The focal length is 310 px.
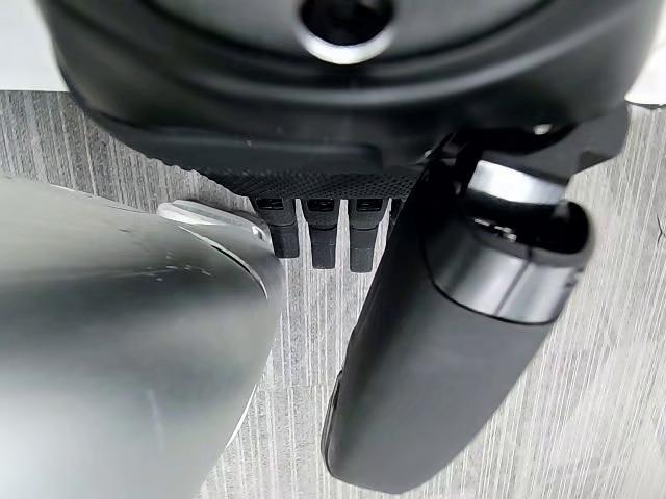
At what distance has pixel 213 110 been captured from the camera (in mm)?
51

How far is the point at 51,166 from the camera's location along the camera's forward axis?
55.8 centimetres

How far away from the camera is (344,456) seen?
96 millimetres

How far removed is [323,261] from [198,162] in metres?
0.158

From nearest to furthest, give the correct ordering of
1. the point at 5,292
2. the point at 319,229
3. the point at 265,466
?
the point at 5,292
the point at 319,229
the point at 265,466

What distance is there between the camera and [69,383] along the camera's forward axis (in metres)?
0.062

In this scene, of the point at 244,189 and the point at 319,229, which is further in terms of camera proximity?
the point at 319,229

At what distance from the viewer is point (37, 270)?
7.0cm

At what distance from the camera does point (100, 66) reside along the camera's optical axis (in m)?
0.047

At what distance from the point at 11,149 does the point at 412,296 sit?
792 millimetres

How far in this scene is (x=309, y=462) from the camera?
2.526ft

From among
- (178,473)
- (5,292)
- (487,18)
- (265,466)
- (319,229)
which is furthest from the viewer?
(265,466)

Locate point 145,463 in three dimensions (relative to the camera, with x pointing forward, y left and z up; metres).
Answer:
(0.075, 0.048, -0.048)

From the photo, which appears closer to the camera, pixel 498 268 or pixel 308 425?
pixel 498 268

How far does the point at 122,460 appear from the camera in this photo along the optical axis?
0.227 ft

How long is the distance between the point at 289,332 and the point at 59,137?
54.2 centimetres

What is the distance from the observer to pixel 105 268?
8.1 centimetres

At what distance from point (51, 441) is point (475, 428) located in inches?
3.44

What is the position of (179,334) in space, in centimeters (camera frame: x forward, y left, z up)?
(9.0, 4.8, -2.1)

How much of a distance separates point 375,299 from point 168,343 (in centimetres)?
5.8

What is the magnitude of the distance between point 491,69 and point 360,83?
0.059 ft

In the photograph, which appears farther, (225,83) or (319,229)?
(319,229)

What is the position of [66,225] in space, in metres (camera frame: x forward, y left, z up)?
(0.087, 0.078, 0.010)
